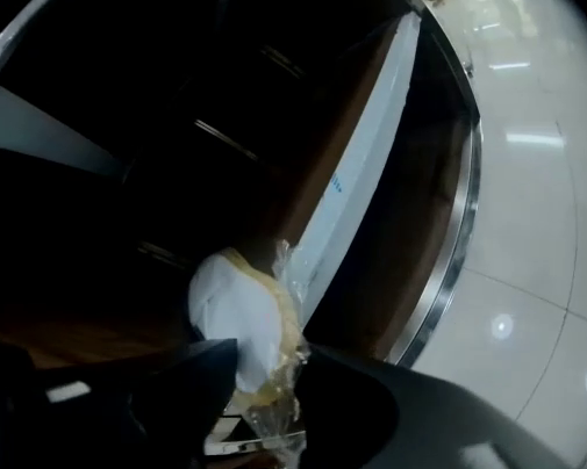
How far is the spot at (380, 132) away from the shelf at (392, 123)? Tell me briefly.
Estimated: 3.4 centimetres.
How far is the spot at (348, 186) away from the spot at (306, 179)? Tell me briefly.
Estimated: 5.3 centimetres.
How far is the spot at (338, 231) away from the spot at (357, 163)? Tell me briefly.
Estimated: 6.8 centimetres.
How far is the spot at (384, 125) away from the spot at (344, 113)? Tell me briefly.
Estimated: 5.2 centimetres.
